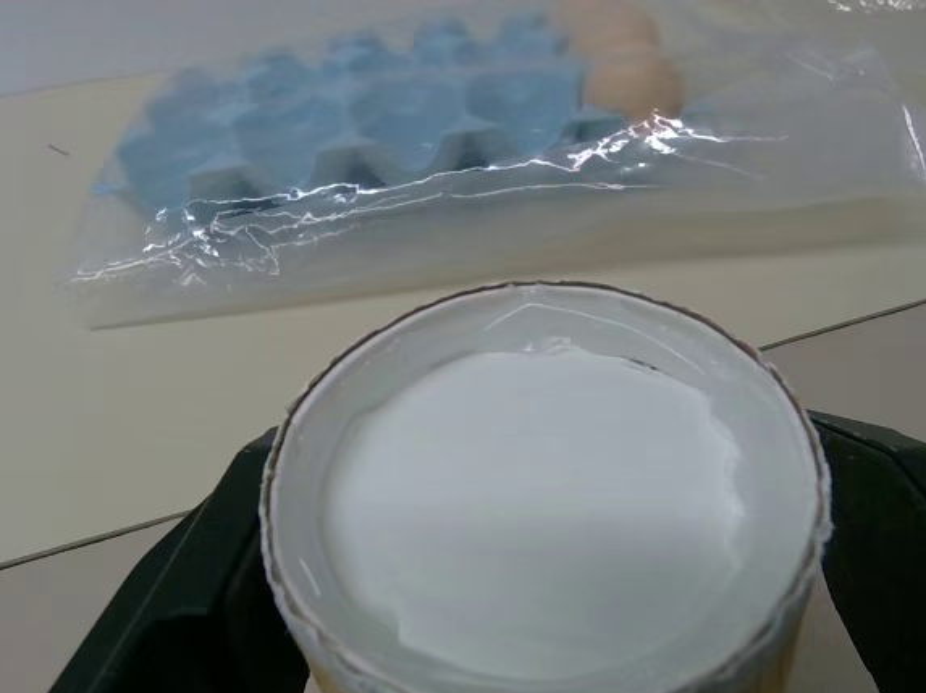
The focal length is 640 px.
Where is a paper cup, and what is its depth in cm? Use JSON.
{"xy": [547, 496], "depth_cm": 6.6}
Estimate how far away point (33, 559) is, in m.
0.150
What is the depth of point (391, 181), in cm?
21.9
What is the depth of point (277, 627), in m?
0.067
